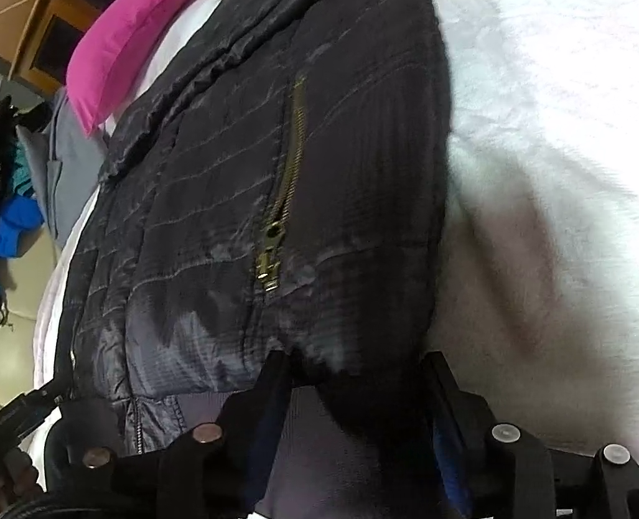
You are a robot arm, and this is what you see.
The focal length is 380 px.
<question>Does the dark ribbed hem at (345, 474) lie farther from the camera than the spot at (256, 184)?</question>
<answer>no</answer>
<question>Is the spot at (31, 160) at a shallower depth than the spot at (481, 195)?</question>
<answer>no</answer>
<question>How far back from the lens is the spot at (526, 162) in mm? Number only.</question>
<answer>125</answer>
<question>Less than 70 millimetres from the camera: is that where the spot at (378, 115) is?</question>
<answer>no</answer>
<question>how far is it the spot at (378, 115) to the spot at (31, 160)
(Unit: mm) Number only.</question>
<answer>992</answer>
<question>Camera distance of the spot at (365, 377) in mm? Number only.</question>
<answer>116</answer>
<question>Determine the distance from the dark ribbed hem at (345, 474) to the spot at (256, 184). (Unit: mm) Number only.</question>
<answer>162</answer>
